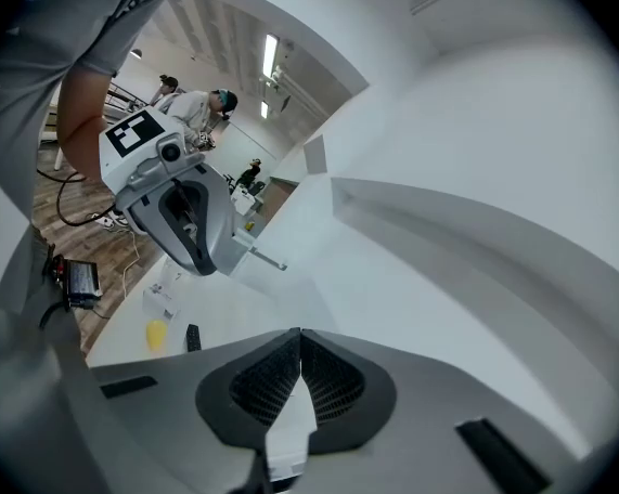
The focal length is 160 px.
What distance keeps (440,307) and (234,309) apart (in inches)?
27.36

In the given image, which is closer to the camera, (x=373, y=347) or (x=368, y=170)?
(x=373, y=347)

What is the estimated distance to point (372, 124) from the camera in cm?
76.4

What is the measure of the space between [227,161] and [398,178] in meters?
5.78

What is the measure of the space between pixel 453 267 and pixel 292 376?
1.499 ft

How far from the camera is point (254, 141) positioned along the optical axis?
465.7 centimetres

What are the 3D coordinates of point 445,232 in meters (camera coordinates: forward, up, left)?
(0.404, 0.046, -0.392)

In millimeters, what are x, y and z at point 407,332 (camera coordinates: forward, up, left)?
(344, -206, -242)

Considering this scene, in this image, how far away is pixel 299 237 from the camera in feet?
2.97

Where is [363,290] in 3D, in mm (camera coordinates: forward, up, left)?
(508, -140, -176)

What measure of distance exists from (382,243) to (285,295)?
0.51m

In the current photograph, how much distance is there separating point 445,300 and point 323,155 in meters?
0.81

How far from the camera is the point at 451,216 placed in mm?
340

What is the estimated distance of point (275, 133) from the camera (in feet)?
15.47

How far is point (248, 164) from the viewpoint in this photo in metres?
4.95

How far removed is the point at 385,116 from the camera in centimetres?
75.1

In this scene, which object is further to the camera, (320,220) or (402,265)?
(320,220)

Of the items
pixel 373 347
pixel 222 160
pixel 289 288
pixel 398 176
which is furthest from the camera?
pixel 222 160

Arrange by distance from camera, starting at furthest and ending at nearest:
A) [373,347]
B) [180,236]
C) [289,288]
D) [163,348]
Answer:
[289,288]
[163,348]
[180,236]
[373,347]

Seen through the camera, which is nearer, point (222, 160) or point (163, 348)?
point (163, 348)

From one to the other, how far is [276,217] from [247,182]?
183.38 inches

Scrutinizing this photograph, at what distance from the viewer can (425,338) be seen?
30.5 cm

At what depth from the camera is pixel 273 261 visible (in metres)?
0.67
